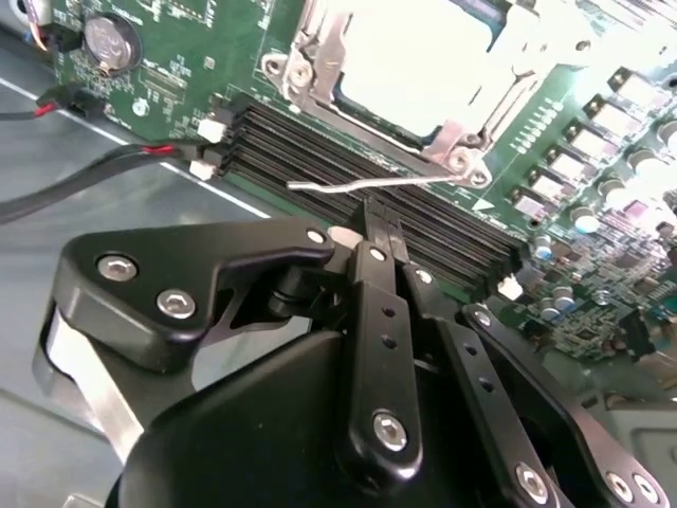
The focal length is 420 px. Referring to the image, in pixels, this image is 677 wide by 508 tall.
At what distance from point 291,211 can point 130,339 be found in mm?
142

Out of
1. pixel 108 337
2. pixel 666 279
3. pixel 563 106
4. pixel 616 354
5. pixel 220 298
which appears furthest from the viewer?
pixel 616 354

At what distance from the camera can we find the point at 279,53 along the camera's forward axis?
160 millimetres

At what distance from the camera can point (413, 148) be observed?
164mm

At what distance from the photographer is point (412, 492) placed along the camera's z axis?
0.063m

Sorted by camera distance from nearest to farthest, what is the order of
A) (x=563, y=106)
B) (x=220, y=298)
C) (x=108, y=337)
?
1. (x=108, y=337)
2. (x=220, y=298)
3. (x=563, y=106)

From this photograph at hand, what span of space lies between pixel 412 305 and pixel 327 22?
0.100m

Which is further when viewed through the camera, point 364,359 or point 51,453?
point 51,453

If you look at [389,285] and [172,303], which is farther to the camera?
[389,285]

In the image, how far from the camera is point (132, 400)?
6.4 cm

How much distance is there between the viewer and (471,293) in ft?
0.667

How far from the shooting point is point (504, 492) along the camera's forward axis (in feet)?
0.203

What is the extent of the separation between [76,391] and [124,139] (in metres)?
0.156

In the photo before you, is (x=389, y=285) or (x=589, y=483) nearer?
(x=589, y=483)

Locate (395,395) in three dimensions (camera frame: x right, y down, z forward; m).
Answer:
(0.010, 0.024, 0.071)

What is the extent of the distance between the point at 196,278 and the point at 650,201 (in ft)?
0.555

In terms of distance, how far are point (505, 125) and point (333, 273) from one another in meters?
0.089

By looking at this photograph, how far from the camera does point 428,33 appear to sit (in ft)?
0.448

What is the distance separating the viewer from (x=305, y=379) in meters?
0.075

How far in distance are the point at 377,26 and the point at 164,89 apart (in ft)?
0.325

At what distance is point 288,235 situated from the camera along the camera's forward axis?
4.27 inches

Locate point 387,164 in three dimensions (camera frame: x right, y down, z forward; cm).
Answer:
(2.1, -3.7, 17.7)

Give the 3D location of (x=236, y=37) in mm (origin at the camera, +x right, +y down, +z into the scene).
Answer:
(-39, -83, 161)
